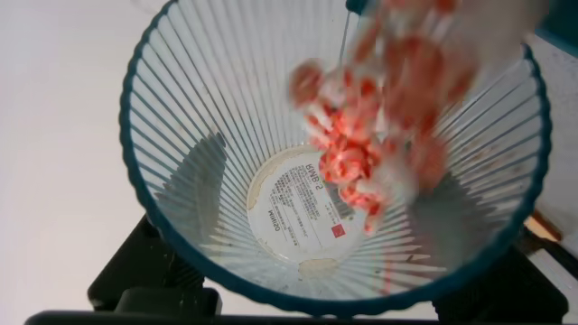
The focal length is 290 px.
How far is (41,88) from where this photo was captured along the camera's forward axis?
369 millimetres

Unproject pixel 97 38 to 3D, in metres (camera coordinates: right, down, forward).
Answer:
(-0.229, -0.152, 0.356)

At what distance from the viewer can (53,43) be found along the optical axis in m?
0.36

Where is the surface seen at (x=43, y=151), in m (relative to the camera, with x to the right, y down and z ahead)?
(-0.316, -0.014, 0.381)

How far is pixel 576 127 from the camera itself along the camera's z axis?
0.30 meters

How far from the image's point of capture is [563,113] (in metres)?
0.30

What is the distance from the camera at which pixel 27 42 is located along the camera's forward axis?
0.36 meters

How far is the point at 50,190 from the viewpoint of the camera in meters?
0.39

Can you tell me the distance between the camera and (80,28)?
356mm

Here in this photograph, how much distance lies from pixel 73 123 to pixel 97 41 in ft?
0.36

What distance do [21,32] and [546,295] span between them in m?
0.52

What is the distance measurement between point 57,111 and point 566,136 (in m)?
0.61

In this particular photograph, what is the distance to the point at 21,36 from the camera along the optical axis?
36.2cm
